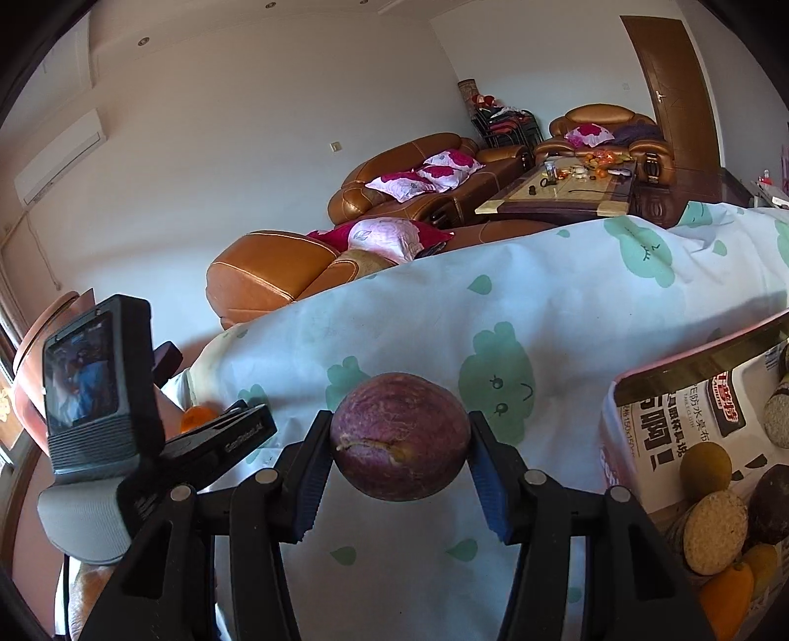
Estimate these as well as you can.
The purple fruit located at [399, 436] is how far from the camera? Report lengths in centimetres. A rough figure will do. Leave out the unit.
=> 9
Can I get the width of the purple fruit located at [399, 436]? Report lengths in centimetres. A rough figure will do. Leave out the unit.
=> 5
